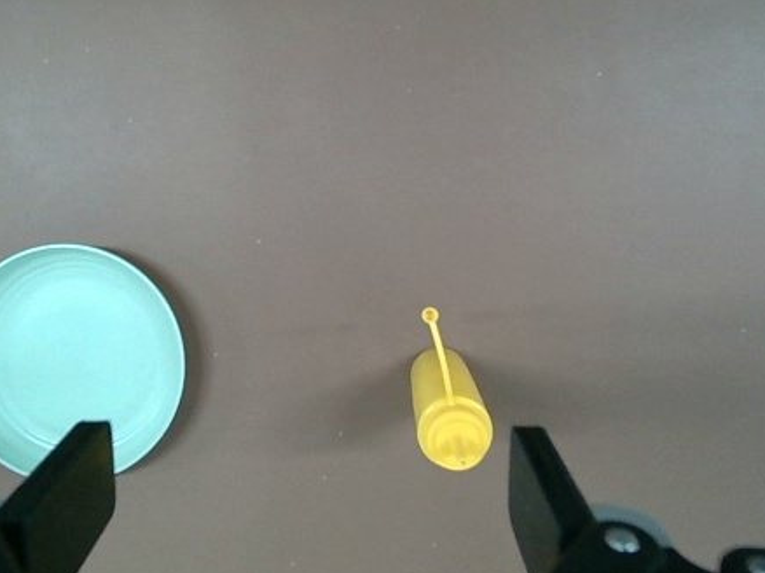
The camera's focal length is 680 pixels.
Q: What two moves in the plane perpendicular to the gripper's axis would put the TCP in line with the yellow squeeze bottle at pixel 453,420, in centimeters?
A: right 6.9cm, then down 10.9cm
